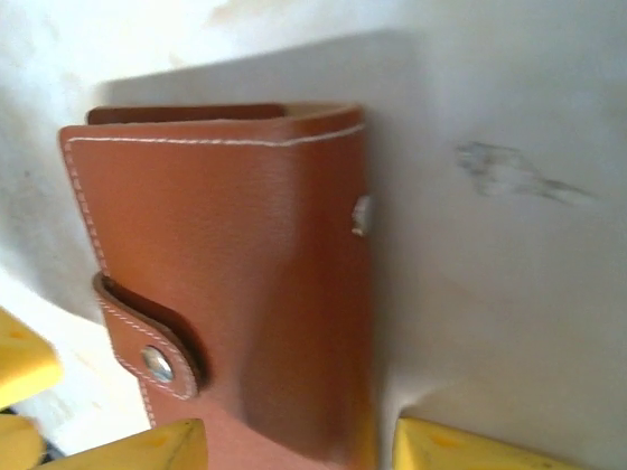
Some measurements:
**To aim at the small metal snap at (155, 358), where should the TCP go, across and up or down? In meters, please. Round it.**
left by 0.03 m, up by 0.01 m

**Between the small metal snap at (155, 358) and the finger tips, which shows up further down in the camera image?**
the finger tips

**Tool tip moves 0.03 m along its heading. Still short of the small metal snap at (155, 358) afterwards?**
no

